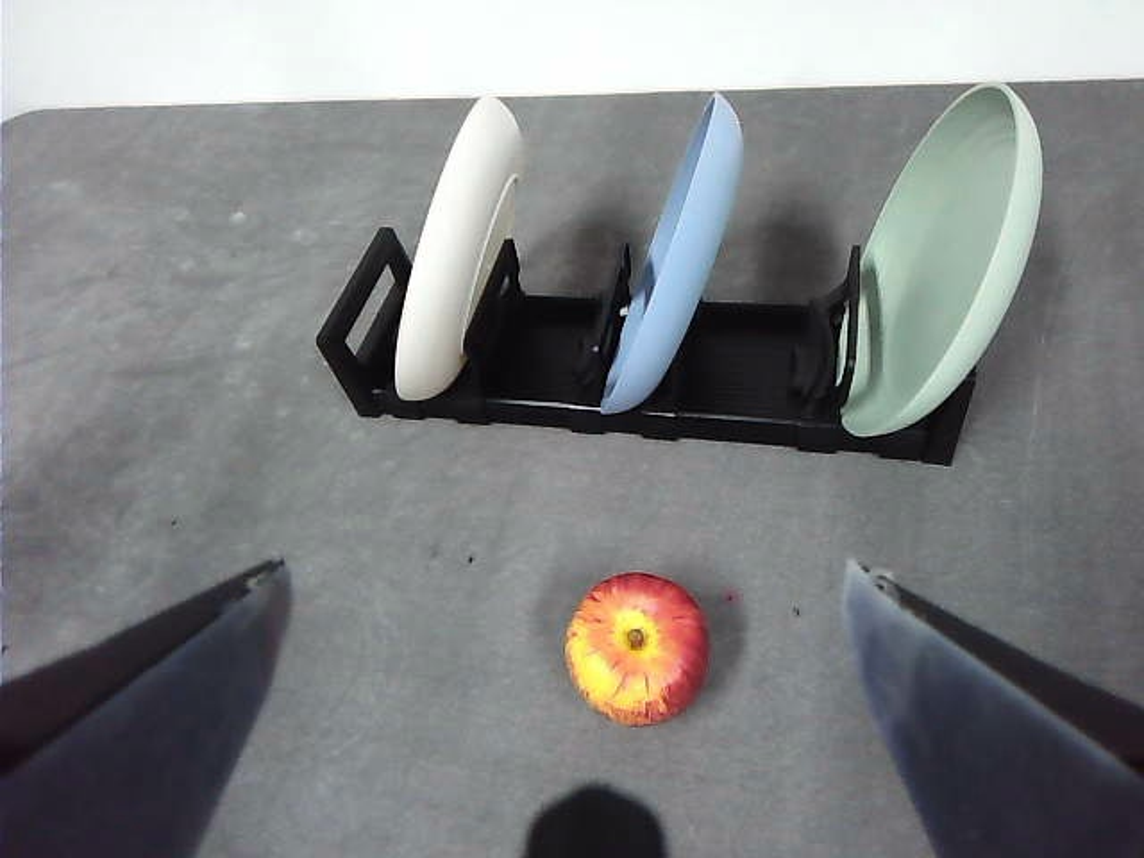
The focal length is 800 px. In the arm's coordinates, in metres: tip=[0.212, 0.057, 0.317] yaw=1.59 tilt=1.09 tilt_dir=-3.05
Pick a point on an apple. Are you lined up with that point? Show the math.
Apple: at (635, 646)
Going straight down, the gripper lands: below the picture
Offset right in the picture ≈ -0.007 m
Offset up in the picture ≈ 0.105 m
Picture right, in the arm's axes = (cos(yaw), sin(yaw)) = (cos(1.59), sin(1.59)) = (-0.019, 1.000)
Picture up, in the arm's axes = (-sin(yaw), cos(yaw)) = (-1.000, -0.019)
Move = offset right × picture right + offset up × picture up = -0.007 × (-0.019, 1.000) + 0.105 × (-1.000, -0.019) = (-0.105, -0.009) m
Goal = tip + move = (0.212, 0.057) + (-0.105, -0.009) = (0.107, 0.048) m
Distance to move = √((-0.105)² + (-0.009)²) = 0.105 m
Lined up (within 0.02 m)? 0.105 ≥ 0.02, so no
